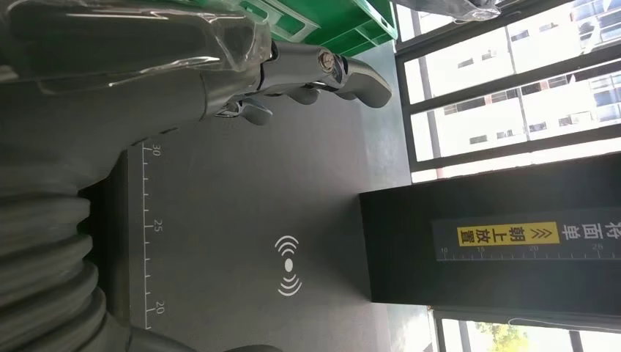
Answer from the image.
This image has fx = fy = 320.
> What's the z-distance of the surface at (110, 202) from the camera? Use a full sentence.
Seen from the camera, the surface at (110, 202) lies at a depth of 18.2 cm.
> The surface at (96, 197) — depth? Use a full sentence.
The image puts the surface at (96, 197) at a depth of 17.9 cm.
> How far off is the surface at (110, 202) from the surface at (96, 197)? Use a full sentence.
Measured point to point, the surface at (96, 197) and the surface at (110, 202) are 0.8 cm apart.
